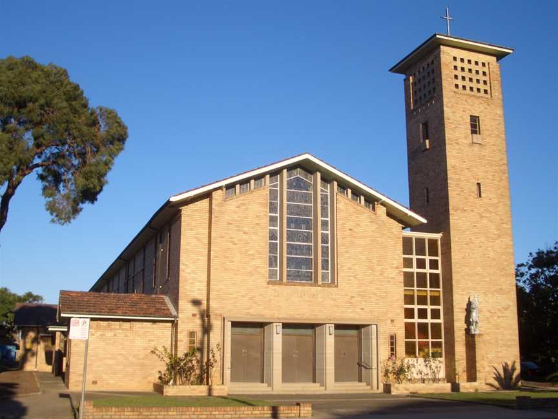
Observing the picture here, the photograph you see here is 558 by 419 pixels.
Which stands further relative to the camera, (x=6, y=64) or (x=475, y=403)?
(x=6, y=64)

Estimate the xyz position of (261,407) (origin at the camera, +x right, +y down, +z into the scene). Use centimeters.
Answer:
(-48, 552, 1812)

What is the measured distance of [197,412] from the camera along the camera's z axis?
56.5 ft

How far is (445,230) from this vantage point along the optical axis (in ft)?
103

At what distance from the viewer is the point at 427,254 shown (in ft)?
104

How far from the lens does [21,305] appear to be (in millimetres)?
54750

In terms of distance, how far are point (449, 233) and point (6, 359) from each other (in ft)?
157

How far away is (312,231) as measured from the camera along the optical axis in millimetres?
29156

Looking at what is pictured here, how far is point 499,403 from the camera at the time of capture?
22141 mm

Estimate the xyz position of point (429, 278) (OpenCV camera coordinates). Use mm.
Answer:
(7295, 3327, 31438)

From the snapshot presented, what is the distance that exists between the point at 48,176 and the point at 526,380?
32.6 metres

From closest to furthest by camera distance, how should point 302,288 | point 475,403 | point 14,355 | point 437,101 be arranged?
point 475,403 → point 302,288 → point 437,101 → point 14,355

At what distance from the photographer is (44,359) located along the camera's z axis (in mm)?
47188

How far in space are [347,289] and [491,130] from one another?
1179 centimetres

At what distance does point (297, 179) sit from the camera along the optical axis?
2952cm

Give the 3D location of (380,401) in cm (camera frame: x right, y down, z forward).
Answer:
(367, 692, 2342)

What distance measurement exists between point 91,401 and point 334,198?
593 inches

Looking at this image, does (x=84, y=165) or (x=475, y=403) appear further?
(x=84, y=165)

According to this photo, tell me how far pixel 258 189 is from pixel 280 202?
115 cm

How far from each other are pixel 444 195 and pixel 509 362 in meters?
8.45

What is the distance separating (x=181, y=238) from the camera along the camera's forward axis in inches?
1073

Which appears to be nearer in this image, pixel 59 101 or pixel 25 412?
pixel 25 412

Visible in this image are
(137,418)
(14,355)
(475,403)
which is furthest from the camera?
(14,355)
